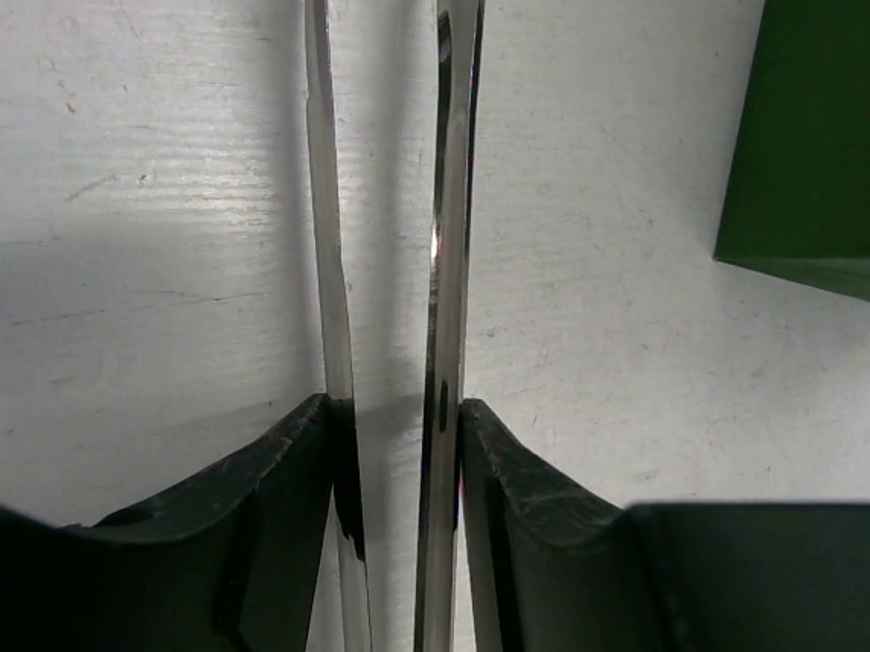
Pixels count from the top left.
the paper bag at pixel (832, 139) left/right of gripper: right
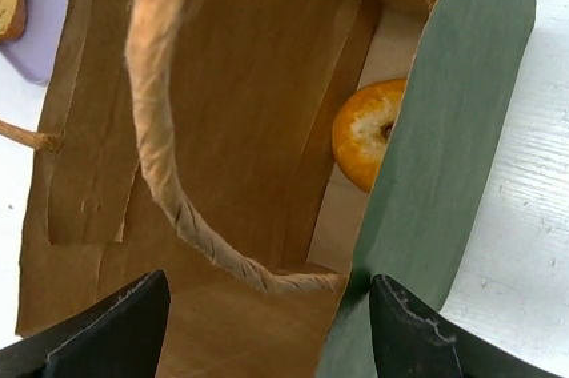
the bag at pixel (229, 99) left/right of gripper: left
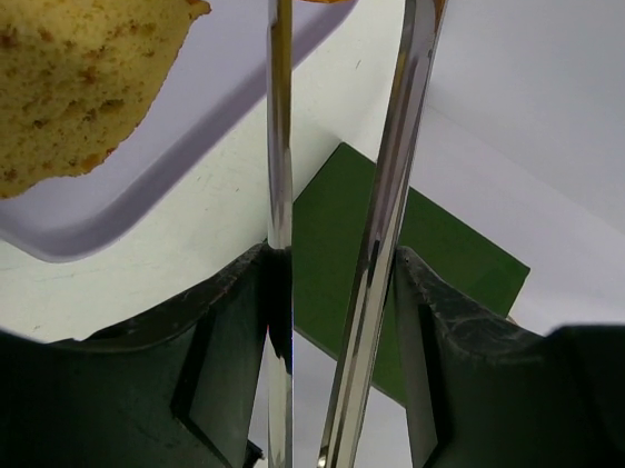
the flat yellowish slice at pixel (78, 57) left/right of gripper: left
